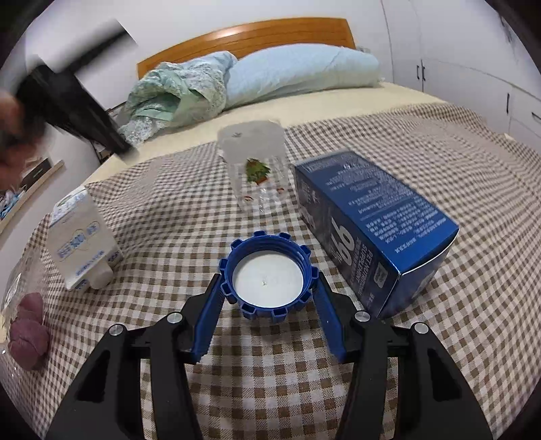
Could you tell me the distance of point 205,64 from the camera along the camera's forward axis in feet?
2.055

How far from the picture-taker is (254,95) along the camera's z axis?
0.801 metres

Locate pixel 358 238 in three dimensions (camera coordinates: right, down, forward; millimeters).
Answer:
(50, 7, 108)

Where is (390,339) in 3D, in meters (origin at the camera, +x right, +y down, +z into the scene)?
(0.048, 0.045, 0.063)

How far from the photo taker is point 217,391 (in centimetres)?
8.9

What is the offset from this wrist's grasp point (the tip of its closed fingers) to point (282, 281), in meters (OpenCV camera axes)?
(0.007, -0.002, -0.007)

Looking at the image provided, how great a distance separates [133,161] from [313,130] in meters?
0.560

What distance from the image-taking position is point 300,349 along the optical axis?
10.4 centimetres

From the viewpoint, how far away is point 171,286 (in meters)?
0.152

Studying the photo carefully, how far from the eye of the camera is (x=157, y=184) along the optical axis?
318 mm

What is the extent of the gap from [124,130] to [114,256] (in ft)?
3.019

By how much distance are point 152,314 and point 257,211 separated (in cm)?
13.8

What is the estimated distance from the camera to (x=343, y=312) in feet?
0.268

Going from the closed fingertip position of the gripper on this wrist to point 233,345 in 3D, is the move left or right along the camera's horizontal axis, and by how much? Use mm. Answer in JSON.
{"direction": "left", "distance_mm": 23}

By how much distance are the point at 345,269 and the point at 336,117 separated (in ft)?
1.335

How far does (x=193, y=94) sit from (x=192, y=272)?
72.9 cm

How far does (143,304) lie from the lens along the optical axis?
5.54 inches

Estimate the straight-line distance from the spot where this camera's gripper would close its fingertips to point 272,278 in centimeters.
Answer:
0.6

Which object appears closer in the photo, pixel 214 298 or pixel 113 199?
pixel 214 298

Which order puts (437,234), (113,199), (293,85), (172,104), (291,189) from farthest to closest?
1. (293,85)
2. (172,104)
3. (113,199)
4. (291,189)
5. (437,234)

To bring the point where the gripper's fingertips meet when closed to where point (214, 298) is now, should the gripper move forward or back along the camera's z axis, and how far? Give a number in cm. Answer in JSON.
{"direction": "back", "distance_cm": 3.2}

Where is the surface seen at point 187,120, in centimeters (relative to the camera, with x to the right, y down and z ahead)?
(-32.5, -41.5, 71.0)

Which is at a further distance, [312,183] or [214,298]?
[312,183]

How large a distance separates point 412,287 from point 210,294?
0.109m

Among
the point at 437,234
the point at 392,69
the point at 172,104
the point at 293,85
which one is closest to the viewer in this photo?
the point at 437,234

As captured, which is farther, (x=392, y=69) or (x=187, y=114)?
(x=392, y=69)

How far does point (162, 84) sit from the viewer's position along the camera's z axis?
58.2 cm
